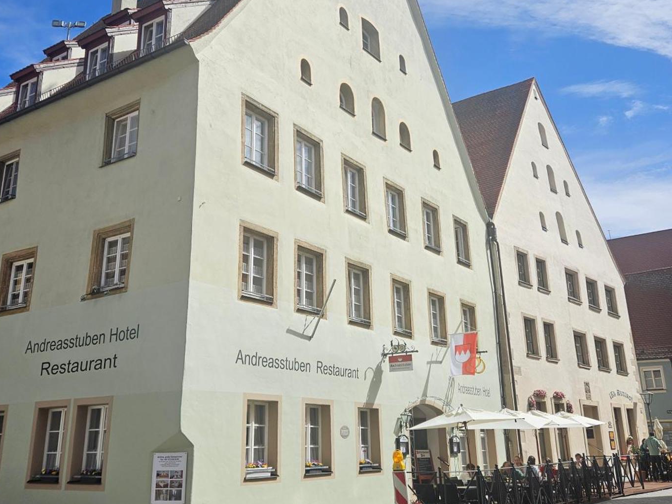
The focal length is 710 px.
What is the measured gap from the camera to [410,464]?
18.2m

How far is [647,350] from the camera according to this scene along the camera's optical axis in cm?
3782

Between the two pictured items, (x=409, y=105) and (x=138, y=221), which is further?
(x=409, y=105)

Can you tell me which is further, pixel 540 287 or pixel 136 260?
pixel 540 287

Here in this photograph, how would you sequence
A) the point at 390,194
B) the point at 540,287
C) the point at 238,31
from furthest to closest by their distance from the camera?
1. the point at 540,287
2. the point at 390,194
3. the point at 238,31

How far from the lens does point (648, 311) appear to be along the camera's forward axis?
39.5 meters

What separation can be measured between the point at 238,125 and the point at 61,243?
182 inches

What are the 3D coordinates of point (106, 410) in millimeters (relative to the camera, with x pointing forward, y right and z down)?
(13139, -4266, 2929)

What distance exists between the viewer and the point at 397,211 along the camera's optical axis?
20.5 m

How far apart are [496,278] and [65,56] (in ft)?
51.2

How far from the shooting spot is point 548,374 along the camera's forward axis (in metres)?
25.9

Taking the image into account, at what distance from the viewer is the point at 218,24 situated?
14.8 metres

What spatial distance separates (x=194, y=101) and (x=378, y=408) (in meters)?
8.41

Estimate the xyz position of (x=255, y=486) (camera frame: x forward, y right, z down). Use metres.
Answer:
(13.18, -1.49, 4.32)

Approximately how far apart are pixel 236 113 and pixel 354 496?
8714mm

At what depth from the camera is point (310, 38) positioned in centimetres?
1797

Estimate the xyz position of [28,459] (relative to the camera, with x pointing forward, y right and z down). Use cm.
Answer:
(1388, -603, 408)

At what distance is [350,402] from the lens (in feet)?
53.2

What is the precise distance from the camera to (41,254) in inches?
610

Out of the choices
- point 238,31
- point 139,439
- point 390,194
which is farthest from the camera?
point 390,194

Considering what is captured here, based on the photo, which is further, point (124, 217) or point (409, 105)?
point (409, 105)

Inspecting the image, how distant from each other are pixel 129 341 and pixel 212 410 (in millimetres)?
2077

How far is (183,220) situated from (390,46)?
37.4ft
